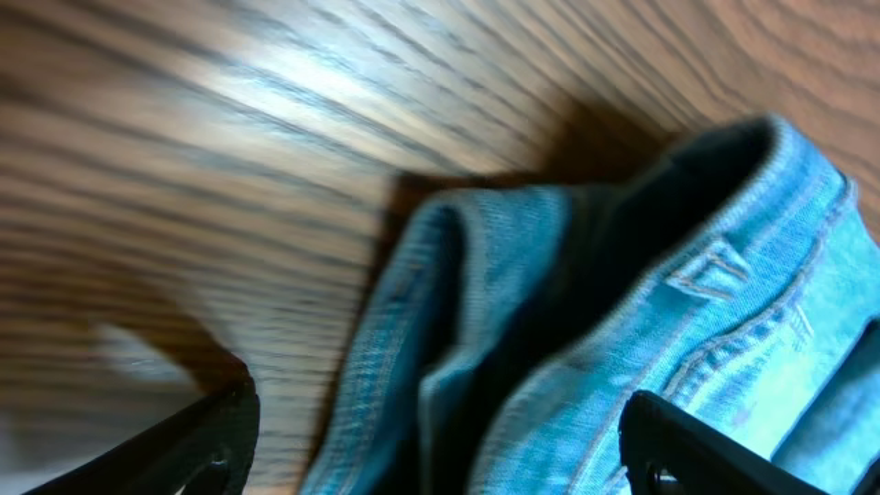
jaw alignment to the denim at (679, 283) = 5 centimetres to the right; 3 centimetres up
